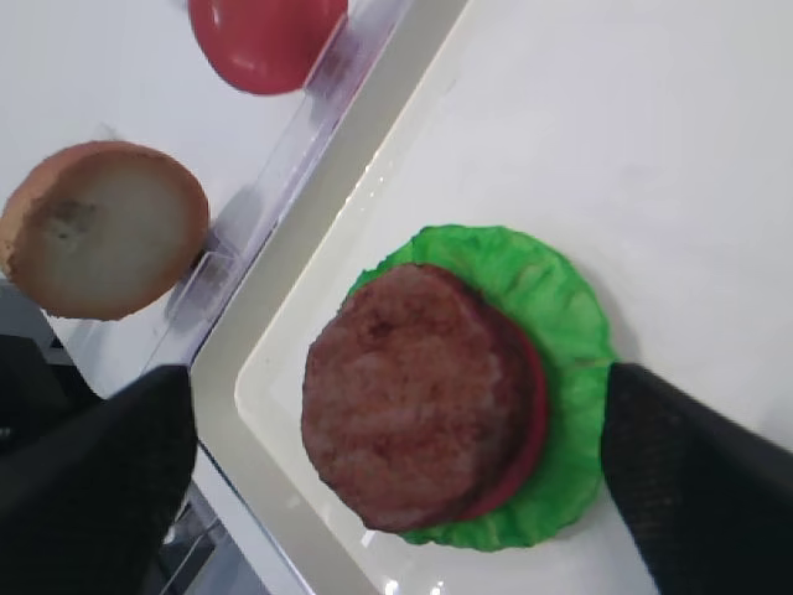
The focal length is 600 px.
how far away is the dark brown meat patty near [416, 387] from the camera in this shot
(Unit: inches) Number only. 7.8
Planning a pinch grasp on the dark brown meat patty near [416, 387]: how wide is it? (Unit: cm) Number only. 8.1
